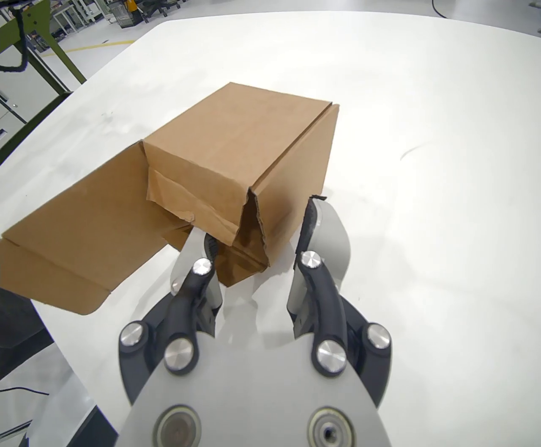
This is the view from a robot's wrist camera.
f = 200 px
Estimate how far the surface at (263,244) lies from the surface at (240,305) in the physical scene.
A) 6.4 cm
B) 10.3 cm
A)
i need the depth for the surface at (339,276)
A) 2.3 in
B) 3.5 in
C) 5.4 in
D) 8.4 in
B)
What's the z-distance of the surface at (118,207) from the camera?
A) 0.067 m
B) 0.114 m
B)
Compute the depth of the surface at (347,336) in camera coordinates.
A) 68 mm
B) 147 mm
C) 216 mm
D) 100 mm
A)
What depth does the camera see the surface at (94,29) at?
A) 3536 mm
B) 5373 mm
A)
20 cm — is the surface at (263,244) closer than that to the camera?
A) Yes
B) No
A)
